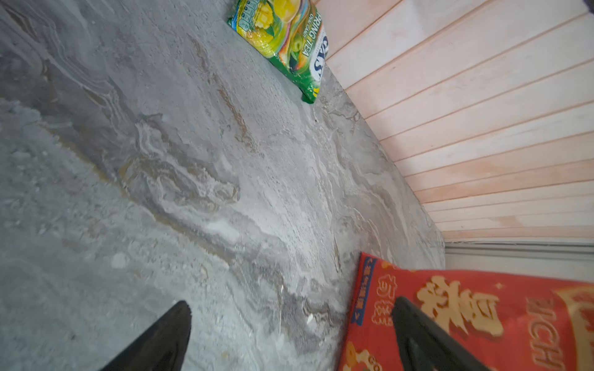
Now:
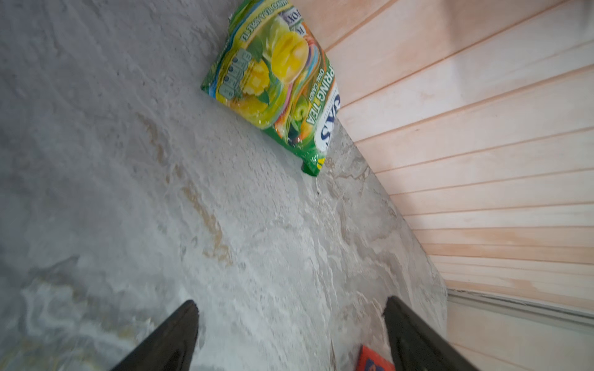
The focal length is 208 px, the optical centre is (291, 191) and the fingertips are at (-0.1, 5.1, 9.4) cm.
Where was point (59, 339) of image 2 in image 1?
[156, 159]
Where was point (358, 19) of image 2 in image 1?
out of view
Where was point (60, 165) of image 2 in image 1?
[149, 57]
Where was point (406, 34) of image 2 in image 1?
out of view
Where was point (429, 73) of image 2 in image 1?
[395, 12]
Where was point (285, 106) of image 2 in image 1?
[286, 39]
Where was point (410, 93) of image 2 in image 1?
[382, 33]
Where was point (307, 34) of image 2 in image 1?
out of view
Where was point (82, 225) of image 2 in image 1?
[162, 96]
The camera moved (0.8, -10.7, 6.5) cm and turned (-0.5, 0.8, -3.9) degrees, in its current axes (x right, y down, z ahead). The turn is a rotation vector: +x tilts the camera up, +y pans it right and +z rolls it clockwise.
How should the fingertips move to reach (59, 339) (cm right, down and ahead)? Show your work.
In image 1: (156, 159)
Lens distortion: small
Without the rotation = (156, 159) rotated by (0.5, -0.8, 3.9) degrees = (154, 148)
Shift in y = 148 - 339 = -191 px
Pixels from centre = 148 - 191 = -43 px
Depth = (focal length * move down - pixels from centre * move ahead) / shift = (208 * (-10.7) - (-43) * 6.5) / (-191) = (-2225.6 - (-279.5)) / (-191) = -1946.1 / (-191) = 10.2 cm
Right of the camera: about -11.4 cm
Down from the camera: about 6.8 cm
From the fingertips = (right, down, depth) - fingertips = (-11.4, 6.8, 10.2) - (-0.1, 5.1, 9.4) = (-11.3, 1.7, 0.8) cm
Is that point where the fingertips would close? no
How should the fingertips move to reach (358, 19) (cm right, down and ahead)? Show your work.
In image 1: out of view, so can't triangulate
Depth by eye: about 21.1 cm
Right of the camera: about 6.8 cm
Down from the camera: about -16.4 cm
From the fingertips = (right, down, depth) - fingertips = (6.8, -16.4, 21.1) - (-0.1, 5.1, 9.4) = (6.9, -21.5, 11.7) cm
Is that point where the fingertips would close? no
